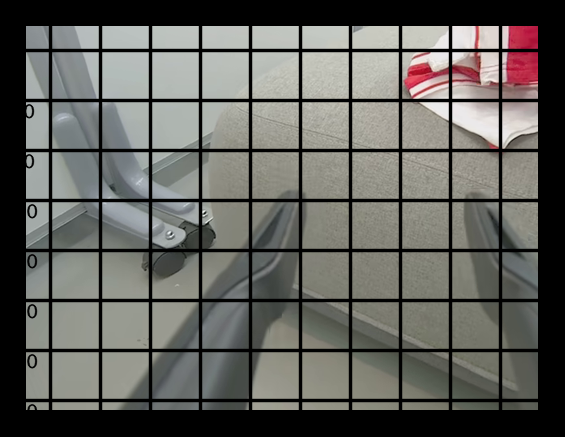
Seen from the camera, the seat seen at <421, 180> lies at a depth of 354 mm.
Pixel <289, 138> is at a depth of 429 mm.
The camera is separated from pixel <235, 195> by 500 mm.
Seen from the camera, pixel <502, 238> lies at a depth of 81 mm.
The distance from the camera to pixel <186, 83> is 843 mm.
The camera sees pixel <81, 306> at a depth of 689 mm.
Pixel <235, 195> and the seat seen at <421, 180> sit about 234 mm from each other.
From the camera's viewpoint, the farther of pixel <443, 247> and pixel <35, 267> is pixel <35, 267>.
